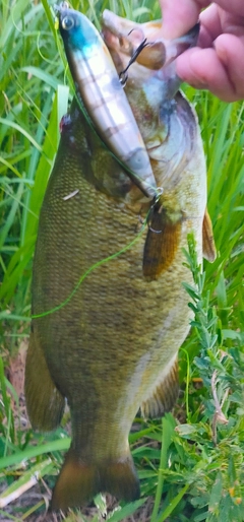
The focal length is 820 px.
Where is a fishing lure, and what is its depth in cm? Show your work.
Location: (105, 95)
Edge pixels: (64, 2), (149, 197)
Apparent span = √((149 − 64)² + (197 − 2)²) = 213 px
Real span ≈ 13.0 cm
Depth = focal length × real span / apparent span = 820 × 13.0 / 213 = 50.0 cm
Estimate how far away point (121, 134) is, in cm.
51.8
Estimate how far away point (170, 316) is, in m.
0.623
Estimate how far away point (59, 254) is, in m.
0.602
